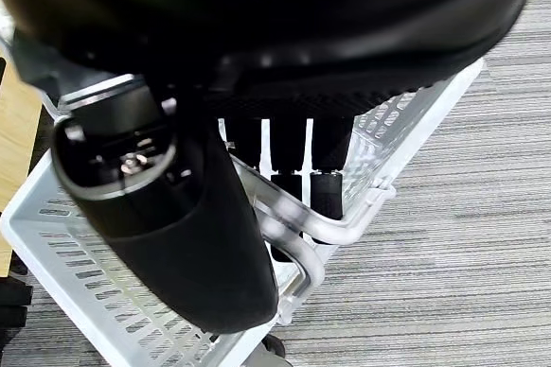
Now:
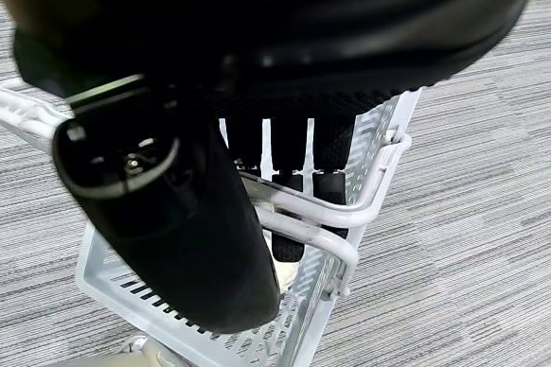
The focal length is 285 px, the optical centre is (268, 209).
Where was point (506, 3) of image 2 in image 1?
on the gripper
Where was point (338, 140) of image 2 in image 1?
on the gripper
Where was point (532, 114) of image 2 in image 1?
out of view
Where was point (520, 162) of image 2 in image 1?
out of view
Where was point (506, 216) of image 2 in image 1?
out of view
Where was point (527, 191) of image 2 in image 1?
out of view
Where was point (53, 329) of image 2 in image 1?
hidden
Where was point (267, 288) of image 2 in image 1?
on the gripper
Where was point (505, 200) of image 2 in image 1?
out of view
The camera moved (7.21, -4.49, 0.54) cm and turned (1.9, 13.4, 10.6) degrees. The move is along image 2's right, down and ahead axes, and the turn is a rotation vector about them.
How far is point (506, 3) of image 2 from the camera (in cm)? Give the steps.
Match in image 1: it moves with the camera, so can't triangulate
Estimated depth ~ 4.8 cm
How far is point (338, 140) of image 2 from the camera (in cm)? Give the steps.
Match in image 1: it moves with the camera, so can't triangulate
Estimated depth ~ 10.2 cm
